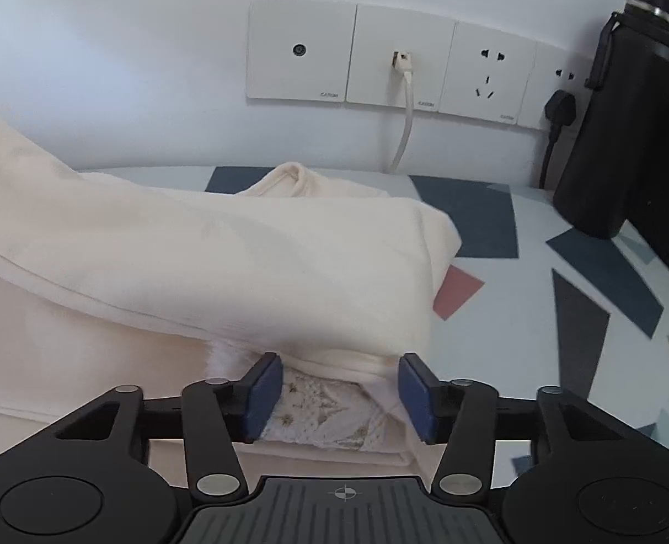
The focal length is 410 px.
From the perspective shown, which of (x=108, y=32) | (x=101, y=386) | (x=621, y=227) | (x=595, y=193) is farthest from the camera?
(x=621, y=227)

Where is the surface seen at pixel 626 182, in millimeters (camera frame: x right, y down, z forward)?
(269, -82, 303)

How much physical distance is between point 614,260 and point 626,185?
0.071 m

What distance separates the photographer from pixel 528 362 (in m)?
0.223

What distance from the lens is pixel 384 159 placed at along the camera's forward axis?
37.0 cm

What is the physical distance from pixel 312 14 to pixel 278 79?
62 millimetres

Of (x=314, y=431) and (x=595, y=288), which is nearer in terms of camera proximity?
(x=314, y=431)

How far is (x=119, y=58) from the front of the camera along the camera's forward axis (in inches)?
11.08

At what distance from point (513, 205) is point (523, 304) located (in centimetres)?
13.4

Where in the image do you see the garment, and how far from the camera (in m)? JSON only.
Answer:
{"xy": [150, 246], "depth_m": 0.137}

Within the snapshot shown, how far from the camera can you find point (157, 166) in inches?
13.45

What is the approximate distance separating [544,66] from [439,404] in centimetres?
35.8

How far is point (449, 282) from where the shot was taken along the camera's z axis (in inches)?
10.57

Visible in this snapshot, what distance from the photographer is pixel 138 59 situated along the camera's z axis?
28.5cm

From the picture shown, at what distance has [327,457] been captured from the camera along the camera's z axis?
0.549 ft

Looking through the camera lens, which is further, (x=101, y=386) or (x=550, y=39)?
(x=550, y=39)

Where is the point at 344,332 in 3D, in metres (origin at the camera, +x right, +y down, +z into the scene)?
(0.003, 0.020, 0.133)

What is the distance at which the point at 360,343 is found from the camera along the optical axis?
5.28 inches
